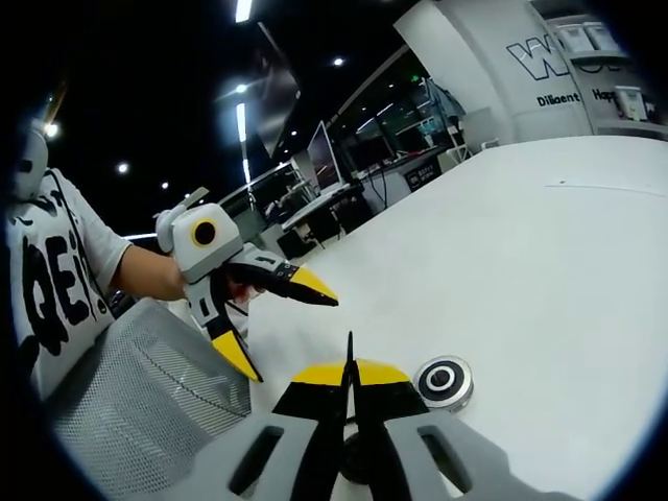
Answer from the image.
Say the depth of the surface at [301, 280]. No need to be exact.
It's 20 centimeters away.

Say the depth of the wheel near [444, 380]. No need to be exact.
It's 11 centimeters away.

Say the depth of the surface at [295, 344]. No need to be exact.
It's 27 centimeters away.

